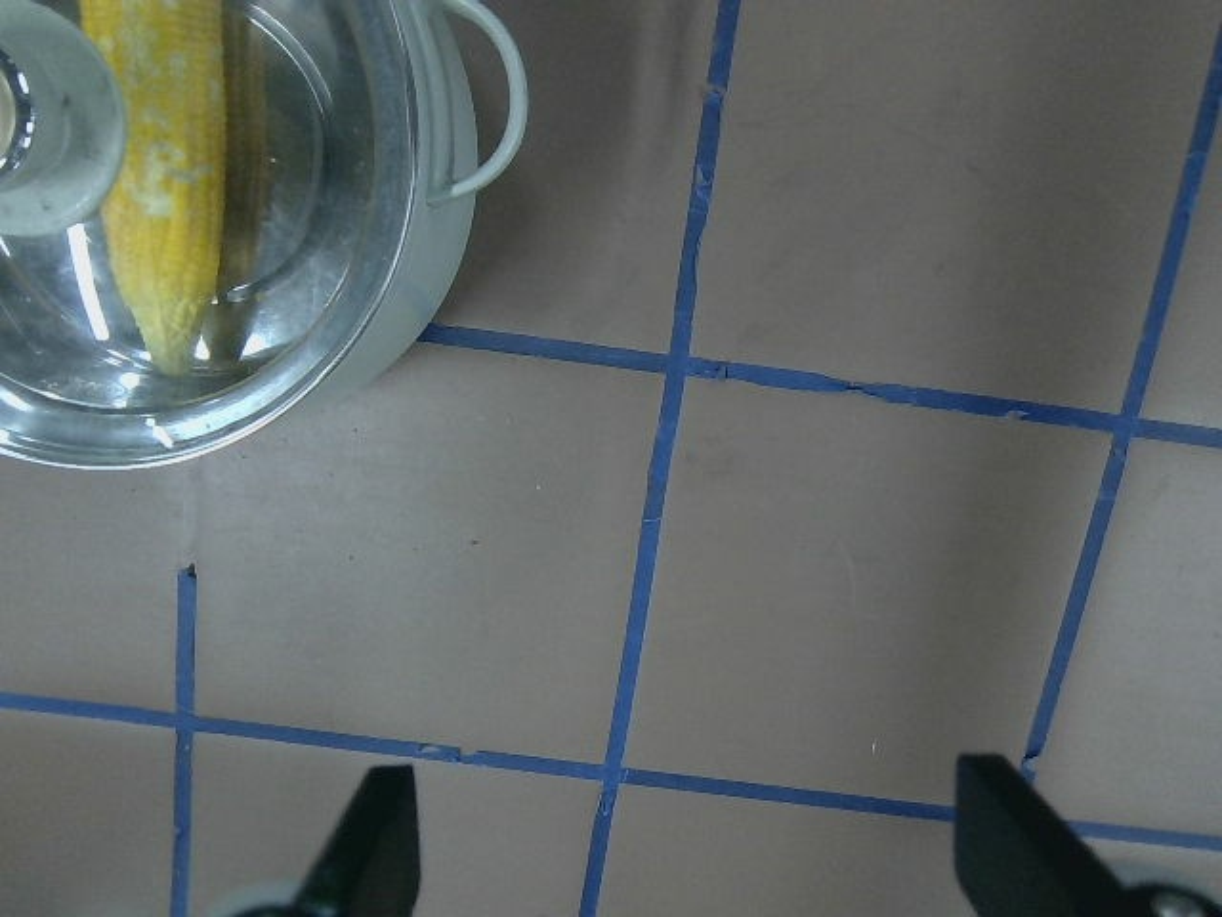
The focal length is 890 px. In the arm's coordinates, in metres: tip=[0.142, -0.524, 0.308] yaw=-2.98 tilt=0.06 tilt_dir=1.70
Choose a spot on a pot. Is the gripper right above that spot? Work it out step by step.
Pot: pixel (434, 249)
Going straight down, the gripper lands at: (639, 465)
Error right in the picture: about -0.081 m
Error up in the picture: about 0.107 m
Picture right, in the arm's axes = (cos(yaw), sin(yaw)) = (cos(-2.98), sin(-2.98)) = (-0.987, -0.161)
Picture up, in the arm's axes = (-sin(yaw), cos(yaw)) = (0.161, -0.987)
Move = error right * picture right + error up * picture up = -0.081 * (-0.987, -0.161) + 0.107 * (0.161, -0.987) = (0.097, -0.093) m
Goal = tip + move = (0.142, -0.524) + (0.097, -0.093) = (0.239, -0.617) m
Distance to move = sqrt(0.097^2 + (-0.093)^2) = 0.134 m
Lined up (within 0.02 m)? 0.134 >= 0.02, so no
